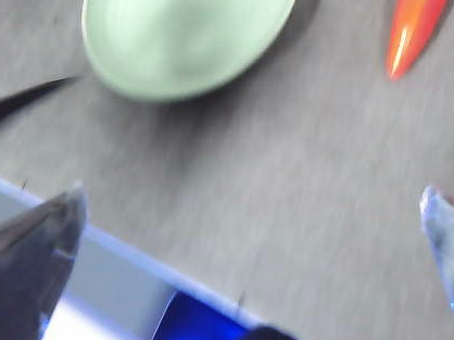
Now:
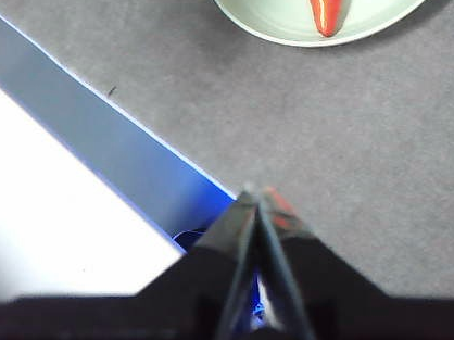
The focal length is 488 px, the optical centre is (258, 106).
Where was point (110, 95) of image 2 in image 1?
[24, 186]
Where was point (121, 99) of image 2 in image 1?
[34, 189]
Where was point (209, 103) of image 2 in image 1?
[114, 175]
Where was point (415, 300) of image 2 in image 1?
on the gripper
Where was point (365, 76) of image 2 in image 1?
[249, 113]
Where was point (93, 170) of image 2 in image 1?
hidden
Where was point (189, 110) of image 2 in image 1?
[97, 185]
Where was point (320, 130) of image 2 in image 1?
[218, 177]
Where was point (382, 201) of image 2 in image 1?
[283, 233]
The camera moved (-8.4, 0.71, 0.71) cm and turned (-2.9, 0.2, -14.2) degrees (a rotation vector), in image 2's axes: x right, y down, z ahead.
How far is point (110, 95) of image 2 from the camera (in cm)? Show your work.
Match in image 1: (24, 186)
Lens distortion: small
Without the rotation = (24, 186) rotated by (2.9, -0.2, 14.2) degrees = (13, 101)
Disparity in x = 13 - 110 = -97 px
Pixels from centre = 13 - 258 = -245 px
Depth = (focal length × move right - pixels from centre × move ahead) / disparity = (488 × (-8.4) - (-245) × 0.71) / (-97) = (-4099.2 - (-173.95)) / (-97) = -3925.25 / (-97) = 40.5 cm
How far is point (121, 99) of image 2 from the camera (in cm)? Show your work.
Match in image 1: (34, 189)
Lens distortion: small
Without the rotation = (34, 189) rotated by (2.9, -0.2, 14.2) degrees = (22, 107)
Disparity in x = 22 - 121 = -99 px
Pixels from centre = 22 - 258 = -236 px
Depth = (focal length × move right - pixels from centre × move ahead) / disparity = (488 × (-8.4) - (-236) × 0.71) / (-99) = (-4099.2 - (-167.56)) / (-99) = -3931.64 / (-99) = 39.7 cm
